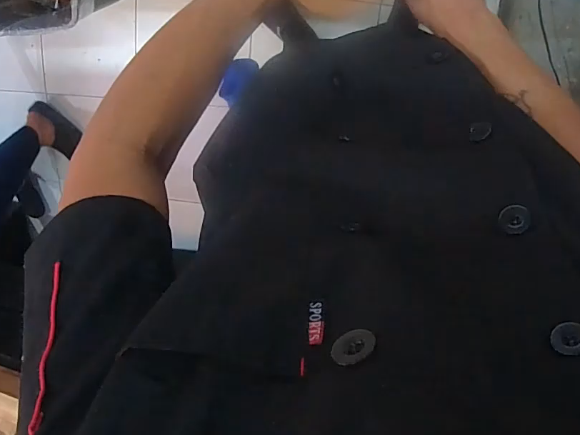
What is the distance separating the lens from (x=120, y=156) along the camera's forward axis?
0.298 metres

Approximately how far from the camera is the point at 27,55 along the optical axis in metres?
1.357

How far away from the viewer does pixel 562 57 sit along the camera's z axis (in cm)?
86.4

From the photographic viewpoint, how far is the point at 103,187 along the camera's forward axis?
0.293 metres
